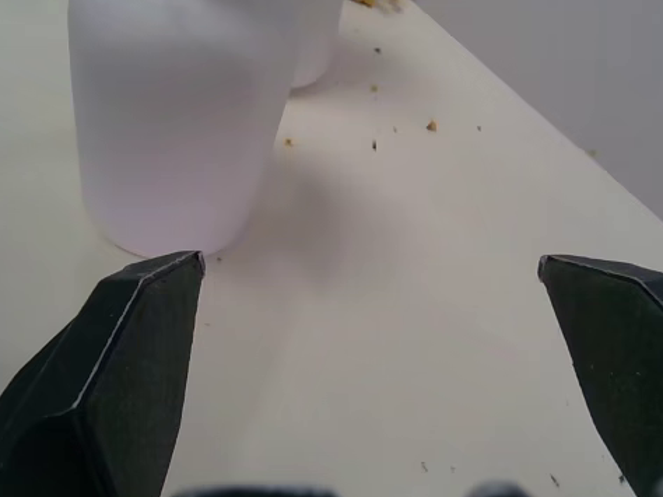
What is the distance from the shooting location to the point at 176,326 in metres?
0.088

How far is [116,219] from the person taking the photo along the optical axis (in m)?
0.224

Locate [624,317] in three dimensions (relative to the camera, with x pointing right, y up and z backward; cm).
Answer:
(4.2, -1.0, -7.9)

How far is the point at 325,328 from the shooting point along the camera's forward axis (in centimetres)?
24.1

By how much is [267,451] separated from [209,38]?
0.468 ft

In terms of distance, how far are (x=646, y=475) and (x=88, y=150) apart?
0.198 metres

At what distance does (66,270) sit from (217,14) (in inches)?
4.73

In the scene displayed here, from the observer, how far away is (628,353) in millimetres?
79

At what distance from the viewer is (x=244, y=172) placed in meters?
0.216

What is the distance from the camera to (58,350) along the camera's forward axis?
6.6cm

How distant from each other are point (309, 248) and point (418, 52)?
218 mm

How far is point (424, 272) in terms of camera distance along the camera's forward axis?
0.909ft

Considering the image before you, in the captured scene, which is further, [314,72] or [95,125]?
[314,72]

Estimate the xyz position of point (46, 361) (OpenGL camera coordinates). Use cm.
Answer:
(-3.3, -1.3, -6.4)

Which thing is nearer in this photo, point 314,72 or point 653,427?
point 653,427

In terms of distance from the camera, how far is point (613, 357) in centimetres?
8.2

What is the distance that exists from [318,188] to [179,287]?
0.203 m

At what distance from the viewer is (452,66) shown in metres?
0.407

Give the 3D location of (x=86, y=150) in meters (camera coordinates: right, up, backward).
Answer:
(-0.094, 0.038, -0.207)

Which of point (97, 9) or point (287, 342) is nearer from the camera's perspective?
point (97, 9)

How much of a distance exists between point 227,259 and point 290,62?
9.4 centimetres

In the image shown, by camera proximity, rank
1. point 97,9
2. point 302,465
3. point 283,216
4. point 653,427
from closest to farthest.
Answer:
point 653,427 < point 97,9 < point 302,465 < point 283,216

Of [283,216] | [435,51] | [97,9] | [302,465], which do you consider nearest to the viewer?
[97,9]
